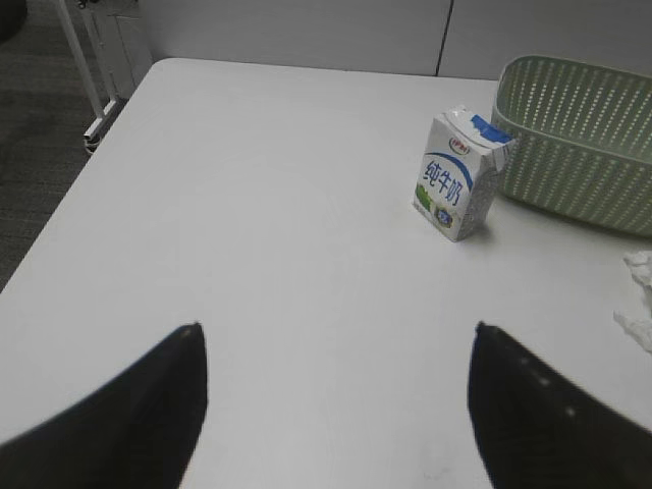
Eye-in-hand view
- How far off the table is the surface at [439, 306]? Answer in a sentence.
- Its height is 0.0 cm.
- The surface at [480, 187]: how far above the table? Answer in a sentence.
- Its height is 6.7 cm.
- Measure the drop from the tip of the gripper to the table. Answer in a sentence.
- The tips are 24.0 cm up.
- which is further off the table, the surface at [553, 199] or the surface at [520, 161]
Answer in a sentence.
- It's the surface at [520, 161].
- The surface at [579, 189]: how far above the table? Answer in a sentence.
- Its height is 4.9 cm.
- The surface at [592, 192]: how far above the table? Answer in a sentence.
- Its height is 5.0 cm.
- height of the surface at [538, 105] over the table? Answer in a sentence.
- Its height is 4.2 cm.
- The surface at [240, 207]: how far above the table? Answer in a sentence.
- Its height is 0.0 cm.
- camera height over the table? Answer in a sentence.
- It's 34.8 cm up.
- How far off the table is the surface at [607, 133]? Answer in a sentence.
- Its height is 2.3 cm.
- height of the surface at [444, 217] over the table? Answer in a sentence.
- It's 1.9 cm up.
